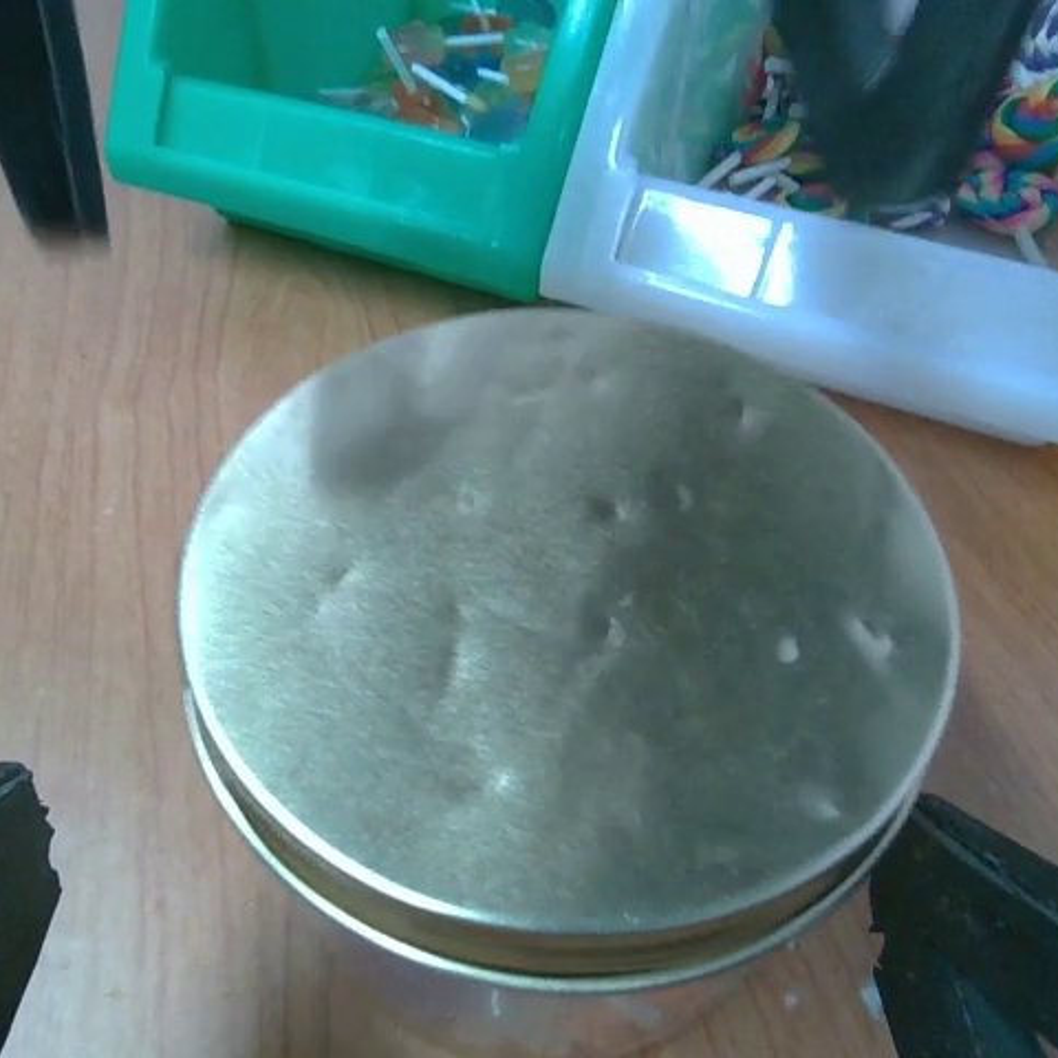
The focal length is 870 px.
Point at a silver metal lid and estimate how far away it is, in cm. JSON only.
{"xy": [571, 633], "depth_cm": 8.6}
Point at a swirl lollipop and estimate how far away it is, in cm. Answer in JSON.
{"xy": [1052, 122], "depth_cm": 23.4}
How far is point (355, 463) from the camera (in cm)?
10.1
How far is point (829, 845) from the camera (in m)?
0.071
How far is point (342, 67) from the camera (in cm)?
27.3
